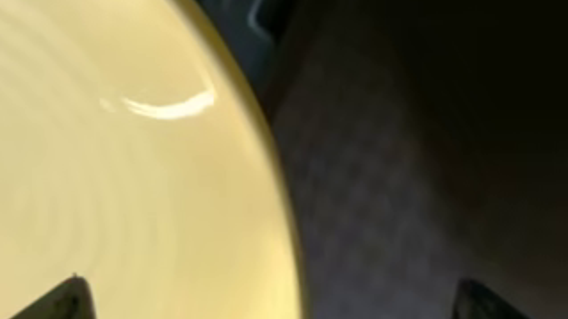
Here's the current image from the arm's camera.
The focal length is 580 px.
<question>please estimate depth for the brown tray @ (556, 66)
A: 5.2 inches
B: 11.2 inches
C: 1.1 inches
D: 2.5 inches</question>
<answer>B: 11.2 inches</answer>
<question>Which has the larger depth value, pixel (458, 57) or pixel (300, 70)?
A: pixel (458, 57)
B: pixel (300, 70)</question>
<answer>B: pixel (300, 70)</answer>
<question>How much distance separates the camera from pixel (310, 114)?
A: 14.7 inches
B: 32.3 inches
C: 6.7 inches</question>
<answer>A: 14.7 inches</answer>
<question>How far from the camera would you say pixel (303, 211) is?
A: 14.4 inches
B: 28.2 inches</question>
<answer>A: 14.4 inches</answer>
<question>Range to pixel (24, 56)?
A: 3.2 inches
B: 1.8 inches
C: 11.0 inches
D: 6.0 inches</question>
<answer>D: 6.0 inches</answer>
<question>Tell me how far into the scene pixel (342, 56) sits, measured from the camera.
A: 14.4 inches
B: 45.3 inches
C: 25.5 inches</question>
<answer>A: 14.4 inches</answer>
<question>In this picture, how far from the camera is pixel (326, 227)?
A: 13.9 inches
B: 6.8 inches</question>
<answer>A: 13.9 inches</answer>
